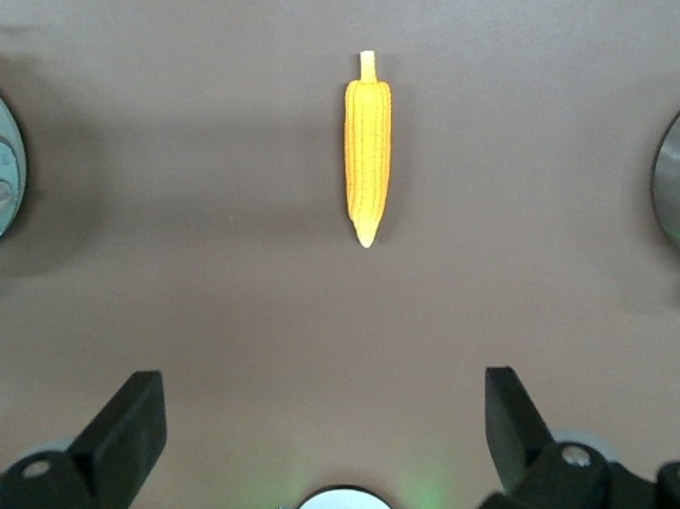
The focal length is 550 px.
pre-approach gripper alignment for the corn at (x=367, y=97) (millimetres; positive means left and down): [-19, -94]
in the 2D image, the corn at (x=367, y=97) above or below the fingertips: above
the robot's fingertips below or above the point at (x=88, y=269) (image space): below
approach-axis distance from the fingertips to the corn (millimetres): 403
